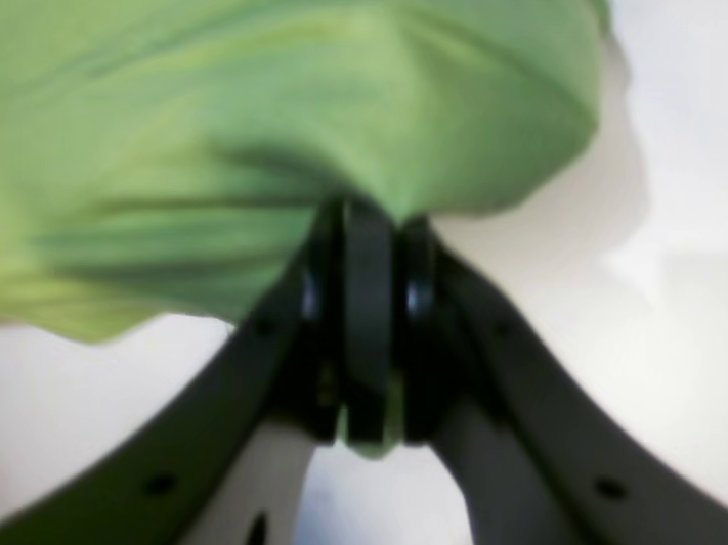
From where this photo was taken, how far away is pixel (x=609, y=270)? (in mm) Approximately 247 mm.
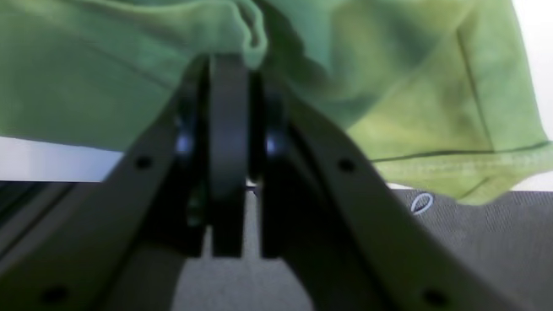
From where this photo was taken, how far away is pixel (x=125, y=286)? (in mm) Approximately 65 mm.
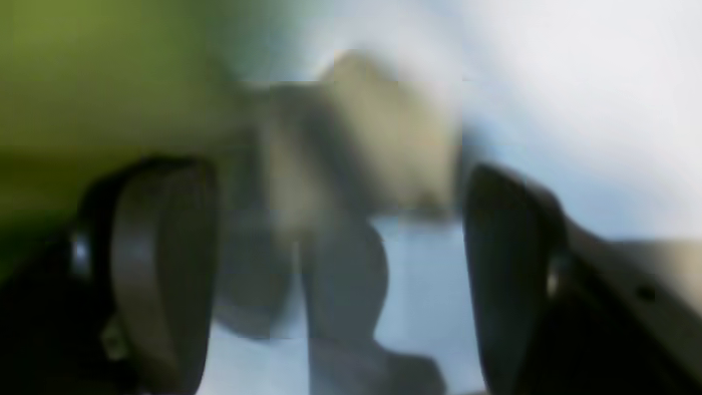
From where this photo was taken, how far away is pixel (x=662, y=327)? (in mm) Approximately 67 mm.
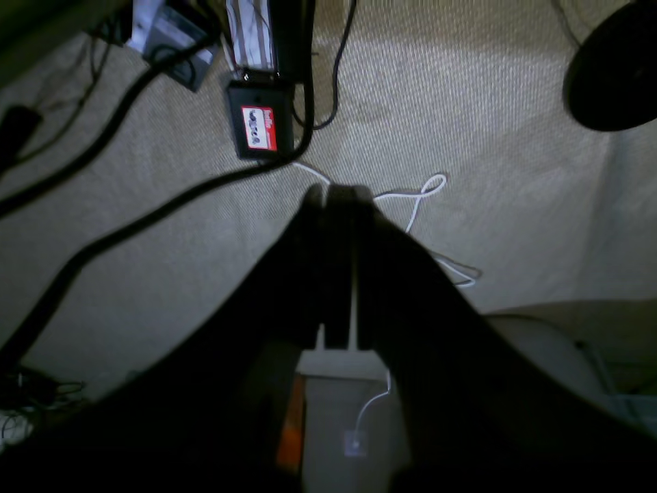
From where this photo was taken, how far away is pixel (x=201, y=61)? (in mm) Approximately 657 mm.
